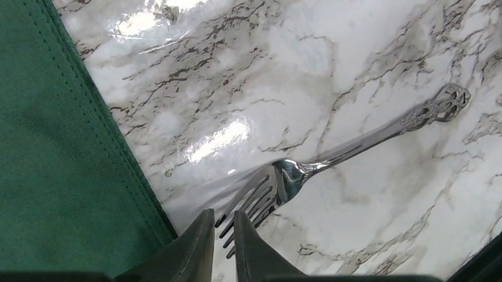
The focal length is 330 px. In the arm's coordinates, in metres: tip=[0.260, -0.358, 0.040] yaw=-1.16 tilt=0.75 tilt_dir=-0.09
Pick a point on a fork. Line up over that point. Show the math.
Fork: pixel (277, 181)
Spot straight below the gripper: (207, 204)
Offset right in the picture: about 0.040 m
Offset up in the picture: about 0.008 m
Picture right, in the arm's axes = (cos(yaw), sin(yaw)) = (cos(-1.16), sin(-1.16)) = (0.399, -0.917)
Picture up, in the arm's axes = (-sin(yaw), cos(yaw)) = (0.917, 0.399)
Move = offset right * picture right + offset up * picture up = 0.040 * (0.399, -0.917) + 0.008 * (0.917, 0.399) = (0.023, -0.033) m
New position = tip + move = (0.260, -0.358) + (0.023, -0.033) = (0.283, -0.391) m
Length of the move = sqrt(0.023^2 + (-0.033)^2) = 0.040 m
Lined up before moving (within 0.02 m)? 0.040 >= 0.02, so no
